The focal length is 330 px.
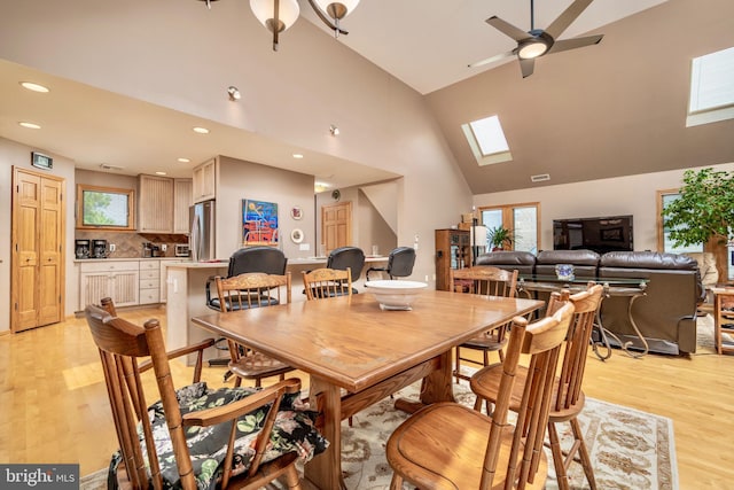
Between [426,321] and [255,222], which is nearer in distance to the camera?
[426,321]

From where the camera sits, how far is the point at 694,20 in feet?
13.1

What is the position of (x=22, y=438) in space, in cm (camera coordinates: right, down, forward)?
(-191, 108, 183)

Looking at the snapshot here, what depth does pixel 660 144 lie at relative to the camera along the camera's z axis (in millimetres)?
5453

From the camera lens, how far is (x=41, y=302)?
438 cm

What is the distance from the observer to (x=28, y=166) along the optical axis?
4176 millimetres

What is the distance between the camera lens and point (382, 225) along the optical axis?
738cm

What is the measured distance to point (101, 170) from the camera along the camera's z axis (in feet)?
18.0

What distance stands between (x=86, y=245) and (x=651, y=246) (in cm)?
977

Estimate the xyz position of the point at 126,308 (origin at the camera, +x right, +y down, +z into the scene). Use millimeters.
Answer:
(-4141, 1087, 5668)

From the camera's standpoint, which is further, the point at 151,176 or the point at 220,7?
the point at 151,176

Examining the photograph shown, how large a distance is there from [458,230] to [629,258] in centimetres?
338

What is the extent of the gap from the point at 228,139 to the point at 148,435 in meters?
3.46

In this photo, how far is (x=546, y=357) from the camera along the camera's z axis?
2.57ft

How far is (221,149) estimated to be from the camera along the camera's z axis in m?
4.04

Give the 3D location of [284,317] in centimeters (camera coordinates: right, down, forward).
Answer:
(-38, 33, 151)

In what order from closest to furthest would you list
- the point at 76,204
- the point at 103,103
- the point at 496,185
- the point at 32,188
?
1. the point at 103,103
2. the point at 32,188
3. the point at 76,204
4. the point at 496,185

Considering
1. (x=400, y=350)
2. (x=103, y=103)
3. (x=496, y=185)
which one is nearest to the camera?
(x=400, y=350)

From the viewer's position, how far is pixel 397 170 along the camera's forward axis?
5445mm

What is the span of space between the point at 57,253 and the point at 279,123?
3.78 meters

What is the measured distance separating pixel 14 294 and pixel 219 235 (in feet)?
8.19

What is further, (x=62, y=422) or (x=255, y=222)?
(x=255, y=222)

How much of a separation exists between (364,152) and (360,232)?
2.72m
